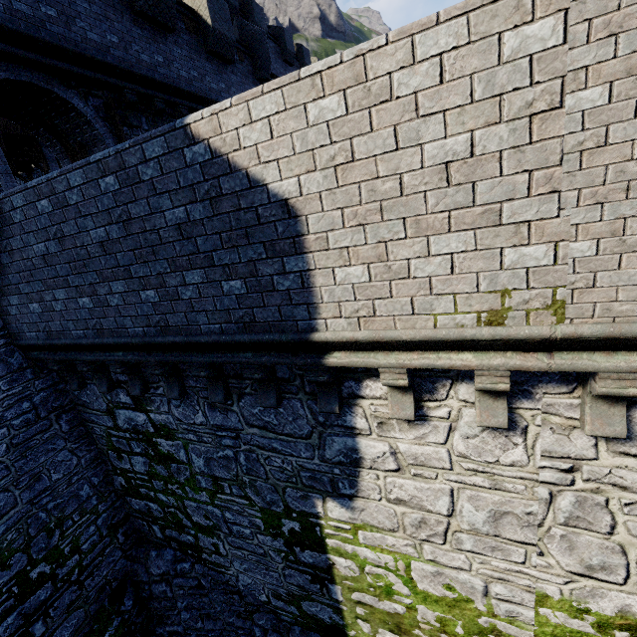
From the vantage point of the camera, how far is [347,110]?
2.75 metres

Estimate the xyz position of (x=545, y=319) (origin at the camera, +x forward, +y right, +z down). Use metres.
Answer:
(2.74, 1.96, 0.01)

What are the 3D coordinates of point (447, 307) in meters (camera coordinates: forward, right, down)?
(3.02, 1.22, -0.11)

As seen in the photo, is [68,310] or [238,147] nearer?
[238,147]

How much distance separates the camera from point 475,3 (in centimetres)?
222

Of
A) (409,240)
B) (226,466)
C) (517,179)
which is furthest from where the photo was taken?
(226,466)

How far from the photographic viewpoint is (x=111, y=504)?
8242mm

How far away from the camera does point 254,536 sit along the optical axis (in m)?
6.66

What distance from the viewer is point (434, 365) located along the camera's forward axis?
132 inches

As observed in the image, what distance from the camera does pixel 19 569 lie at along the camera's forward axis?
652cm

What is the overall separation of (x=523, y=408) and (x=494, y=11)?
360 centimetres

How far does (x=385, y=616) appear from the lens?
592cm

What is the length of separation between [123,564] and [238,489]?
5277 mm

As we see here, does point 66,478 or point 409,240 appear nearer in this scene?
point 409,240

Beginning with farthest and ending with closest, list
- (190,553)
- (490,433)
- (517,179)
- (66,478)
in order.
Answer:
(190,553) > (66,478) > (490,433) > (517,179)

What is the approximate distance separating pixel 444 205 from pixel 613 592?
207 inches

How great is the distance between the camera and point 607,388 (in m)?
2.87

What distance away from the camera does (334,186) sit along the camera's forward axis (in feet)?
9.90

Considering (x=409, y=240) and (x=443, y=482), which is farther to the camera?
(x=443, y=482)

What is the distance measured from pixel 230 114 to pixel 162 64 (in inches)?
374

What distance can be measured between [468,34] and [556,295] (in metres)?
2.09

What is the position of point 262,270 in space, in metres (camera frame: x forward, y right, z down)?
(3.66, -0.65, -0.55)

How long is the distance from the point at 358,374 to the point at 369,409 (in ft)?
1.80
